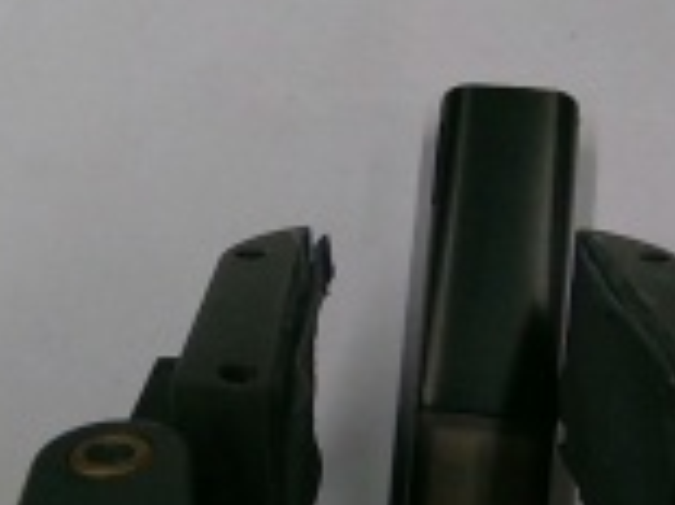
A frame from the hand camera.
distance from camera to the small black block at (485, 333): 11.0 centimetres.
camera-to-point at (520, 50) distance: 14.1 centimetres.
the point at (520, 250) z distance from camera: 11.5 centimetres.
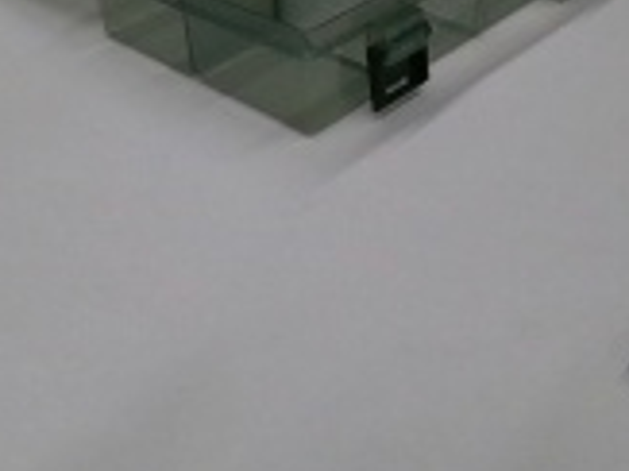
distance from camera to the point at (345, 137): 28.8 centimetres.
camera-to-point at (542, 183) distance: 26.5 centimetres.
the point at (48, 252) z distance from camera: 24.7 centimetres.
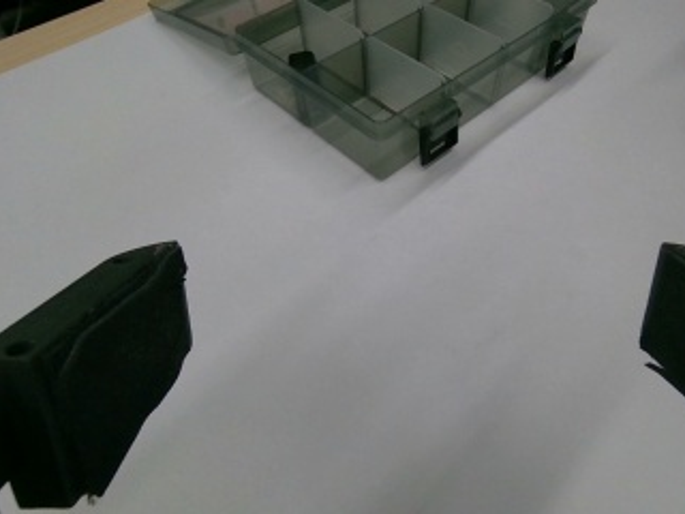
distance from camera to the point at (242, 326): 21.0 centimetres.
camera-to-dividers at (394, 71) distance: 26.1 centimetres.
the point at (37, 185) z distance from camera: 27.6 centimetres.
